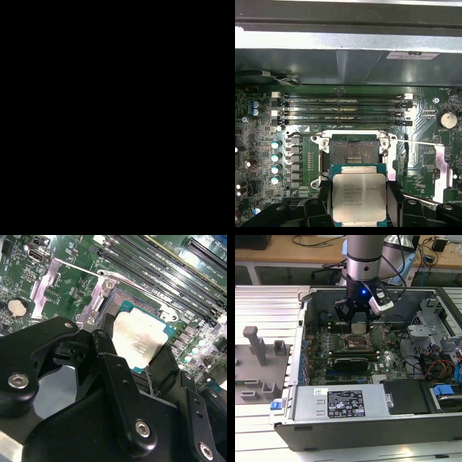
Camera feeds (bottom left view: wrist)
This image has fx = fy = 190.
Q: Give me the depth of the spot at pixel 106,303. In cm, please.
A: 20.7cm.
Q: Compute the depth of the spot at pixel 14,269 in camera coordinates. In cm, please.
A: Looks like 20.0cm.
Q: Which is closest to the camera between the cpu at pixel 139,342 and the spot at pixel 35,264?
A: Should be the cpu at pixel 139,342.
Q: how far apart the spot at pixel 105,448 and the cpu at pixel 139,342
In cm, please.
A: Somewhere around 9.5cm.
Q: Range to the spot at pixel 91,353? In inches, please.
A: It's 4.1in away.
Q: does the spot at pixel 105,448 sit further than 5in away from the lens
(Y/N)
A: N.
